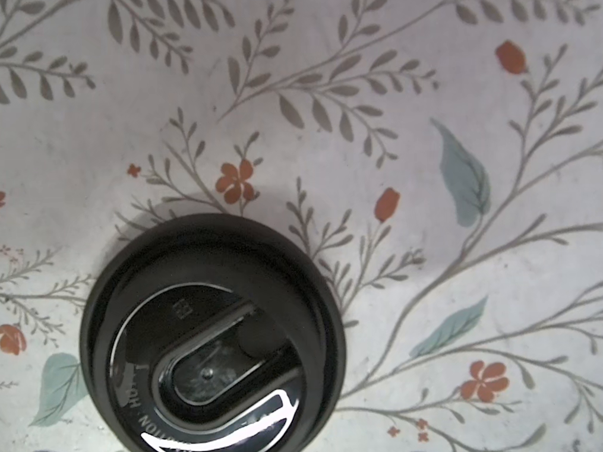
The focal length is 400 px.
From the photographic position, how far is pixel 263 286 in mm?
117

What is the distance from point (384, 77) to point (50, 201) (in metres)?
0.112

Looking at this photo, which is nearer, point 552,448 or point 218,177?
point 218,177

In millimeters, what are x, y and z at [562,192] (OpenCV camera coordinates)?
(79, -9, 142)

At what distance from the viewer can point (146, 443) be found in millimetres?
121

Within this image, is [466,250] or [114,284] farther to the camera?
[466,250]

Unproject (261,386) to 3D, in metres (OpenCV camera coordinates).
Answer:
(-0.013, 0.047, 0.121)

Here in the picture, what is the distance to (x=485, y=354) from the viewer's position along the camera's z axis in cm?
14.9

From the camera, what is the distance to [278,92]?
0.125 metres

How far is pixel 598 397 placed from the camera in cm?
15.7

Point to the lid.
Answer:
(212,347)

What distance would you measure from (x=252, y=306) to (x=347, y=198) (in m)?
0.045

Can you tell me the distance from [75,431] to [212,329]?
77 mm

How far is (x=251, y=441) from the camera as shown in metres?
0.124

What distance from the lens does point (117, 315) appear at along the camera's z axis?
112 mm

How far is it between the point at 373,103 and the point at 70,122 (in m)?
0.095

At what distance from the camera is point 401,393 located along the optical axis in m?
0.148
